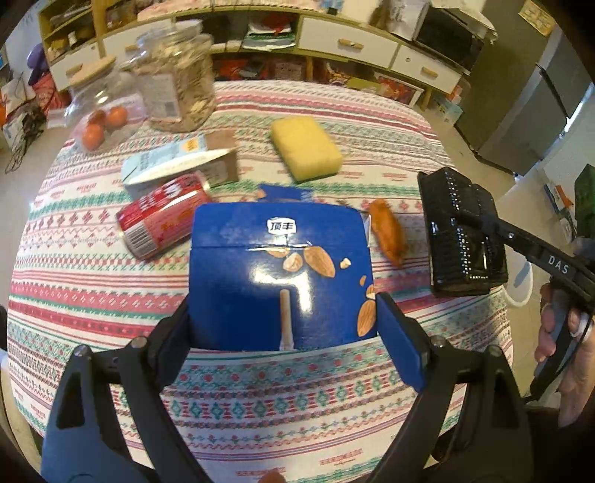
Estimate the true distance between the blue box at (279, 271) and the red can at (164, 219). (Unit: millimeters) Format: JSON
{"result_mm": 116}
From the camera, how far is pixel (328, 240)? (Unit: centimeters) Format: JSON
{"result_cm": 10.7}
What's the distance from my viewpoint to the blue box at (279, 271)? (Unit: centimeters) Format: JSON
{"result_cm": 9.9}
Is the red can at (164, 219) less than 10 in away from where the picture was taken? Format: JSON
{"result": true}
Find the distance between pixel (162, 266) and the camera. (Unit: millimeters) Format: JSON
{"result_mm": 185}
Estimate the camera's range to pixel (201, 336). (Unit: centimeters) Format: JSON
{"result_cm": 8.8}
